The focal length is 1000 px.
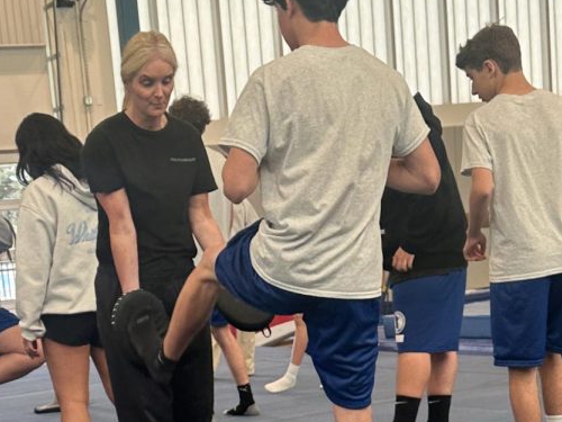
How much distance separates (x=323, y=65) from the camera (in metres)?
2.18

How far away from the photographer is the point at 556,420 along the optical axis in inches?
122

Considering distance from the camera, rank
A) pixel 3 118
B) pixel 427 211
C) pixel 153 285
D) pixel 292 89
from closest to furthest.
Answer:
1. pixel 292 89
2. pixel 153 285
3. pixel 427 211
4. pixel 3 118

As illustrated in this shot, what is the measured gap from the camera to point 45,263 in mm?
2952

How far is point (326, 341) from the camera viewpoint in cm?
222

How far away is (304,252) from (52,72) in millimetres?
8488

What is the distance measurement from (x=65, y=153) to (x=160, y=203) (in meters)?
0.60

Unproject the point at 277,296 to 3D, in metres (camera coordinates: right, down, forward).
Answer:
(-0.01, 0.19, 2.19)

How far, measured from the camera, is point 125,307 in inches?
95.0

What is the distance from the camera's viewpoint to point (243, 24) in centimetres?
1111

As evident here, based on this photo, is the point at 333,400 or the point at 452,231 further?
the point at 452,231

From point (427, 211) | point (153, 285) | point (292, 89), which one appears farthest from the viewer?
point (427, 211)

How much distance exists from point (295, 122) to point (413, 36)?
10067 millimetres

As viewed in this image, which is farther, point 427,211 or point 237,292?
point 427,211

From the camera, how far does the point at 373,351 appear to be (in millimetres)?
2240

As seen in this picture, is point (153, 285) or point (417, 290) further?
point (417, 290)

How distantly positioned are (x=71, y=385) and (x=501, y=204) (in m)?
1.39

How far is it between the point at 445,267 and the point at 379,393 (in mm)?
1629

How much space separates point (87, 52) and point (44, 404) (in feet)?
17.9

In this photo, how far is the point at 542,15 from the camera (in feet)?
41.1

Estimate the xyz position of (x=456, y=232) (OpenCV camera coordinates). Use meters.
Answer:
(0.63, 0.08, 3.70)

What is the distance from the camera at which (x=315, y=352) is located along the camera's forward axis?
88.8 inches

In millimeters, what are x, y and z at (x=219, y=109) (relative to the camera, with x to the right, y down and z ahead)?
(-684, -1118, 11088)
